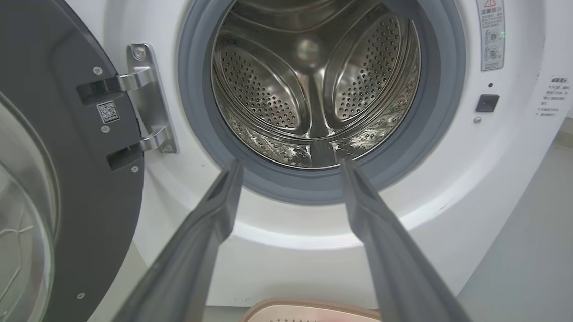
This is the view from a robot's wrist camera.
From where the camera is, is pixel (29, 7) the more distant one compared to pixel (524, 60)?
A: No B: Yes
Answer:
A: No
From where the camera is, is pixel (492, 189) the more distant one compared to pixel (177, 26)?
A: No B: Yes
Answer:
B: Yes
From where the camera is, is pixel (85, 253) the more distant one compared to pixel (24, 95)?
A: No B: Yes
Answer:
B: Yes
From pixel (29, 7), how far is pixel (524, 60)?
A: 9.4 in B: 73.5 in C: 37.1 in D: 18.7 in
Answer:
D: 18.7 in
